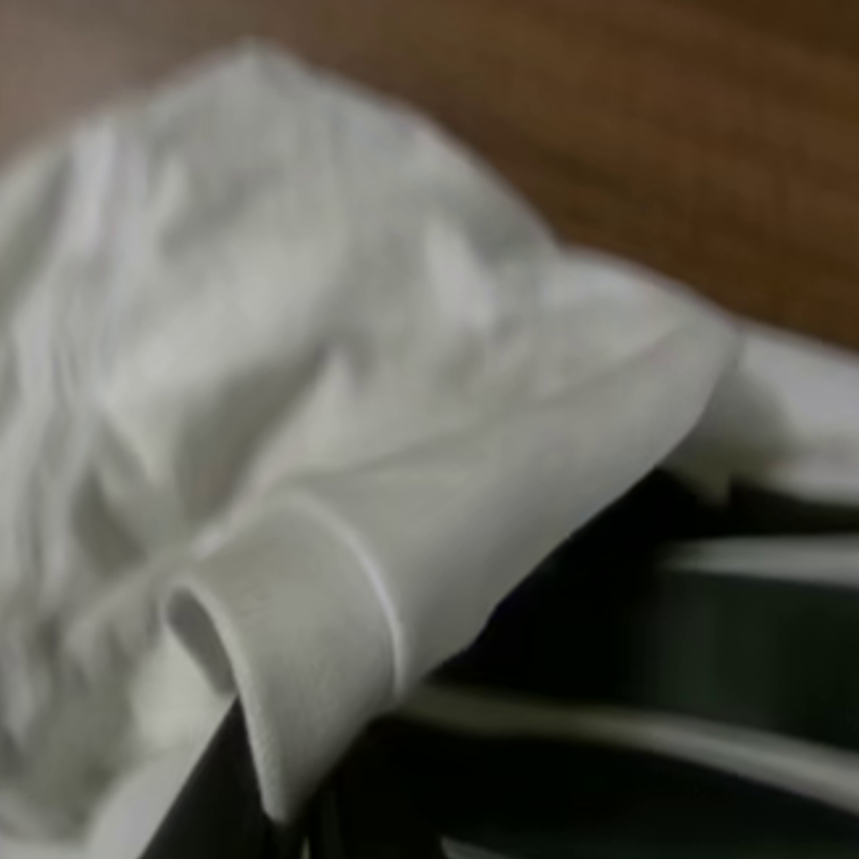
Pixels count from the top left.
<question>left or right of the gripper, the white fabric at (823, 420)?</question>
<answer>right</answer>
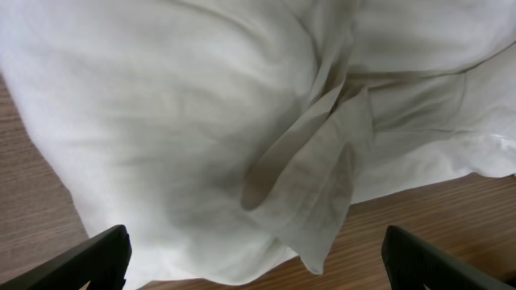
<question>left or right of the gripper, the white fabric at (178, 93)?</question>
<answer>left</answer>
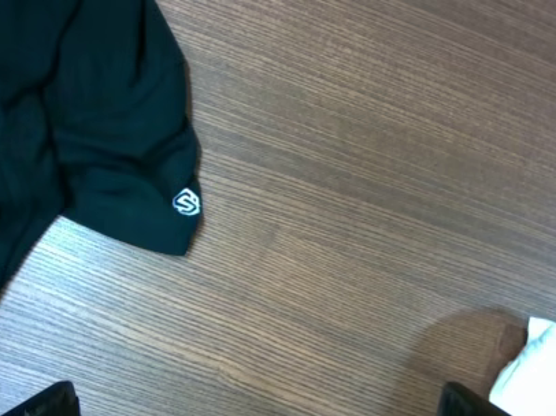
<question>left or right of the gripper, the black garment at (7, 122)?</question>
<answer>left</answer>
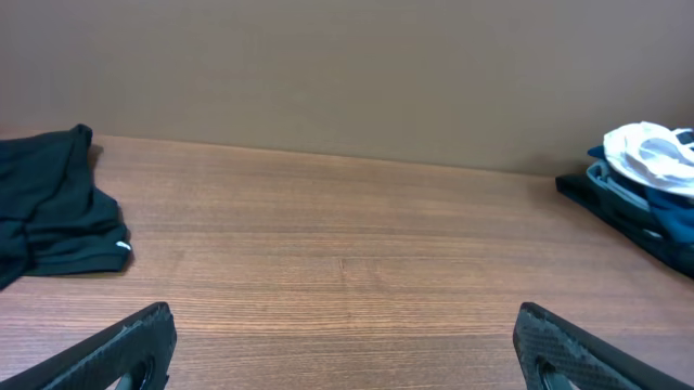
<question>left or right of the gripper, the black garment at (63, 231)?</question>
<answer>left</answer>
